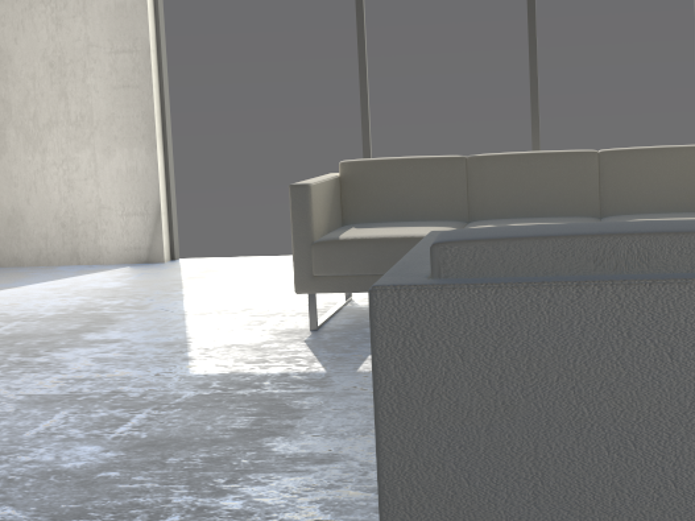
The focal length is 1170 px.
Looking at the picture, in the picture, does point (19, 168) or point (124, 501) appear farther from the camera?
point (19, 168)

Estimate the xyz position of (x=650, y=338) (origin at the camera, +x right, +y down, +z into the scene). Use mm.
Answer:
(437, 112, 1676)

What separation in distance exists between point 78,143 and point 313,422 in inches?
176

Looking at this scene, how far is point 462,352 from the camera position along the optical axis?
1.73 m

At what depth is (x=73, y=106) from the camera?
23.8 feet

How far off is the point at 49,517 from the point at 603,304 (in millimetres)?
1470

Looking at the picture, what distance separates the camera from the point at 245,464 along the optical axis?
292cm

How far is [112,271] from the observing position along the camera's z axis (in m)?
7.01

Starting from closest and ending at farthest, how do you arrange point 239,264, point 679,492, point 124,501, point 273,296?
point 679,492, point 124,501, point 273,296, point 239,264

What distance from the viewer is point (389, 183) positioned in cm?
515

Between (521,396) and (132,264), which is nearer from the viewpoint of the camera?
(521,396)

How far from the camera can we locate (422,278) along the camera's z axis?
1.79 m

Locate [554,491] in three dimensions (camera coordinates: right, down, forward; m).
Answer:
(0.31, 0.34, 1.73)

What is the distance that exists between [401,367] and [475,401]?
0.12 metres

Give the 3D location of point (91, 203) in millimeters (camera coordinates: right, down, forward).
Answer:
(-1594, -355, 7324)

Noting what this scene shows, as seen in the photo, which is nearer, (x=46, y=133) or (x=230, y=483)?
(x=230, y=483)

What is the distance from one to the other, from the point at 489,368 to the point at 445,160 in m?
3.43

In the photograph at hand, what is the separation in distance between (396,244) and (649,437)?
2.90 metres

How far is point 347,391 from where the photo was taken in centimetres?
364

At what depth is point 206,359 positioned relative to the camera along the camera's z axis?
425 centimetres

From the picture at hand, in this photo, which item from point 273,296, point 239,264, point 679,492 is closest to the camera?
point 679,492

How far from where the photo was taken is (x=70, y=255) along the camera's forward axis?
7396 mm

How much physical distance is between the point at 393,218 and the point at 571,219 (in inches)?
31.6
